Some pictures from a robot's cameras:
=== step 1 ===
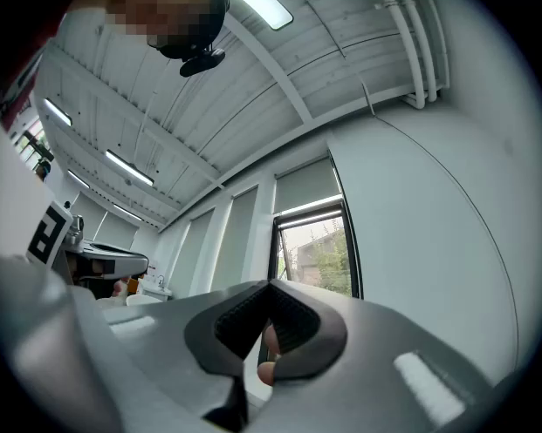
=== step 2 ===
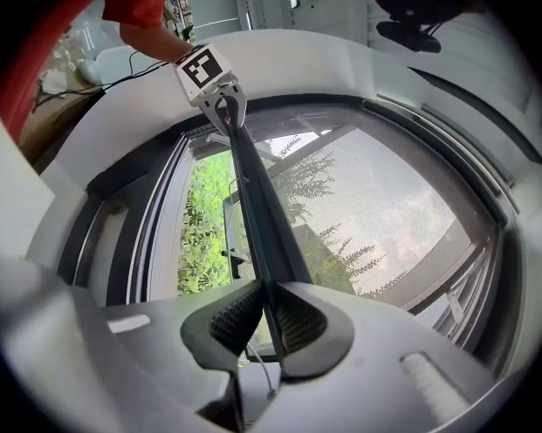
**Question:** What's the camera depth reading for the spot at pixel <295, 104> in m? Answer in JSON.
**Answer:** {"estimate_m": 0.4}

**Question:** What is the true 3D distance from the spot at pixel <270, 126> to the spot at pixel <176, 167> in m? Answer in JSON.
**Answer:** {"estimate_m": 0.3}

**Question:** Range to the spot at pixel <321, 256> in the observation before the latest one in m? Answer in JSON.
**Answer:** {"estimate_m": 1.2}

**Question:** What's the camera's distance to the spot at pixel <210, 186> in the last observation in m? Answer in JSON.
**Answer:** {"estimate_m": 0.8}

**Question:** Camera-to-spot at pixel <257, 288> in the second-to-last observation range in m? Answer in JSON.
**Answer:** {"estimate_m": 0.1}

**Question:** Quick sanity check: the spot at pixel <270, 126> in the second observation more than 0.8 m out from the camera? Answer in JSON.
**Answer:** {"estimate": false}

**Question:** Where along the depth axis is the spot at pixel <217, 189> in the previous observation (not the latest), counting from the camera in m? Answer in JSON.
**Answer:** {"estimate_m": 2.3}

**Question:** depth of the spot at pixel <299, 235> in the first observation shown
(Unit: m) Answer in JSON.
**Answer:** {"estimate_m": 1.3}

